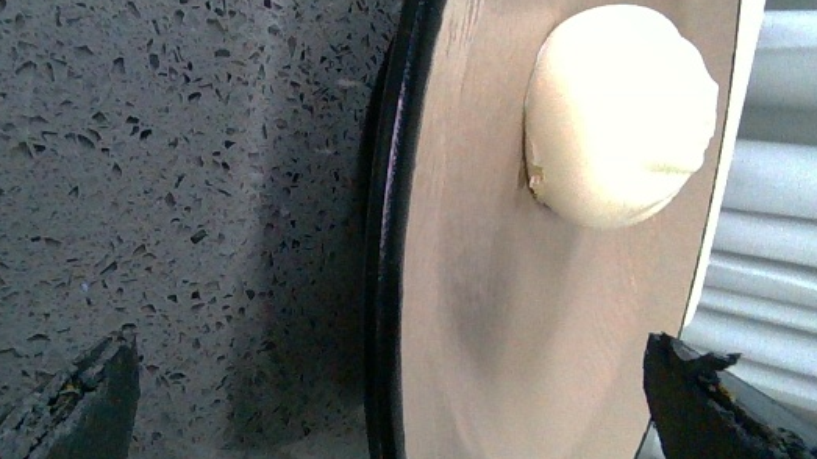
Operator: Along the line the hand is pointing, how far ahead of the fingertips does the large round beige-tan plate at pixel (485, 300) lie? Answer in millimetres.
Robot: 53mm
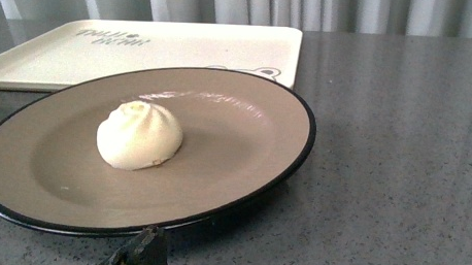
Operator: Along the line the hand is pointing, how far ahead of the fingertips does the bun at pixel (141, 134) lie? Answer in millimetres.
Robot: 165mm
